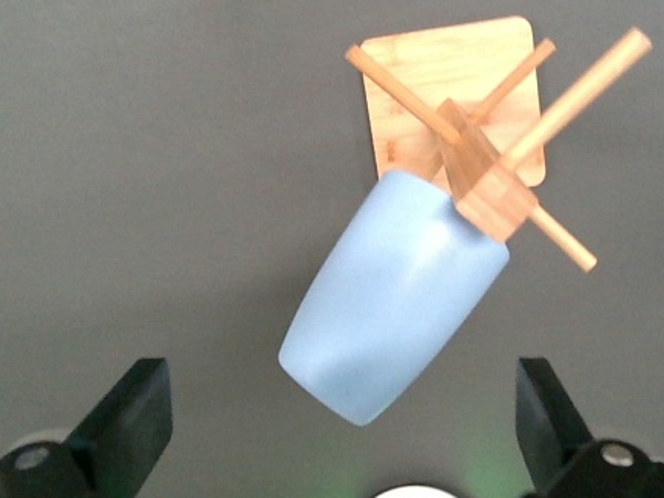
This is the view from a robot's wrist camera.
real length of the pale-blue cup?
~106 mm.

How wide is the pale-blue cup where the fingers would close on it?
~69 mm.

